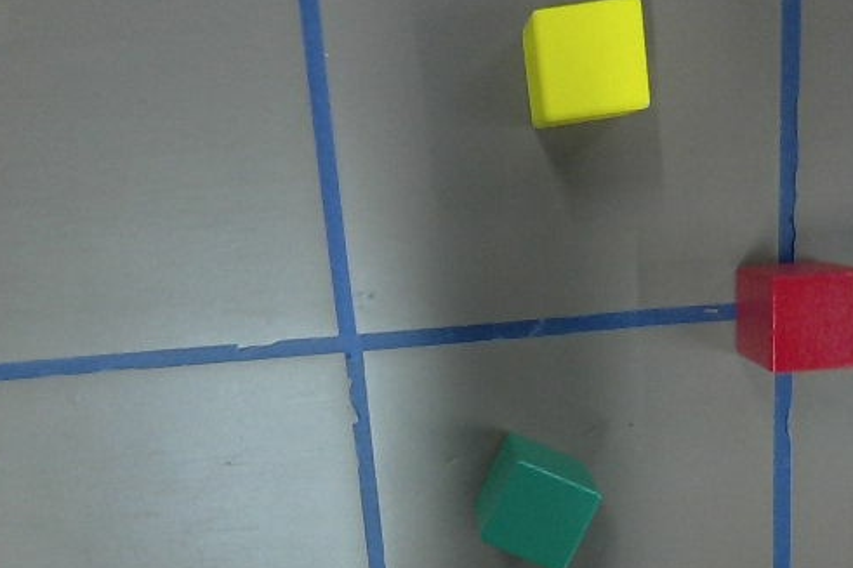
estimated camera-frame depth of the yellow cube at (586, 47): 36.7 centimetres
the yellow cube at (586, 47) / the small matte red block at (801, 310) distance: 16.5 centimetres
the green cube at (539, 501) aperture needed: 5.8 centimetres
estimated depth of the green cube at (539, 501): 41.4 centimetres
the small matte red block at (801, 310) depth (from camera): 39.7 centimetres
